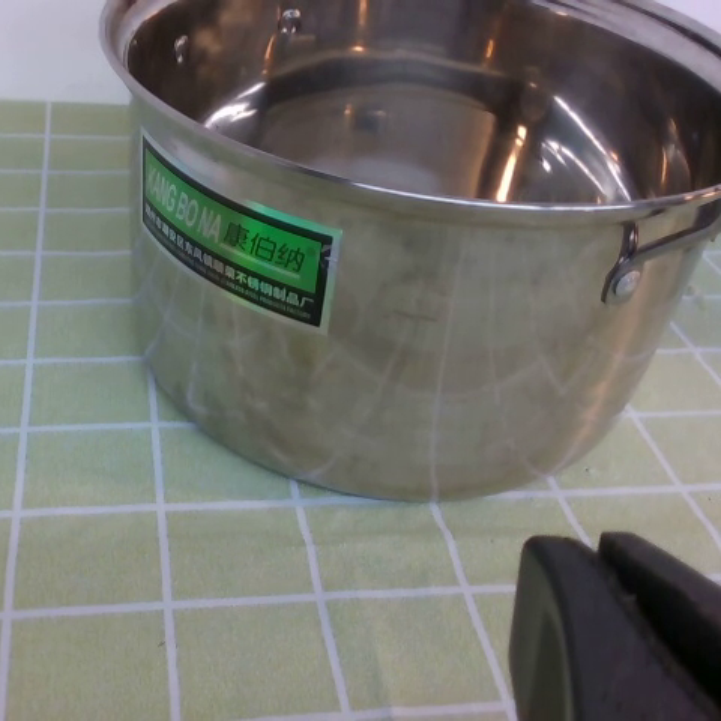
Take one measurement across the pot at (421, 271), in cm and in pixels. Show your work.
Real size ≈ 19.6 cm
Opposite edges: (132, 250), (702, 250)
Size in the image = 702 − 132 = 570 px
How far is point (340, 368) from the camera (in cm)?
29.7
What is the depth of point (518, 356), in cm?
28.9
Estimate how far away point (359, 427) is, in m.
0.312
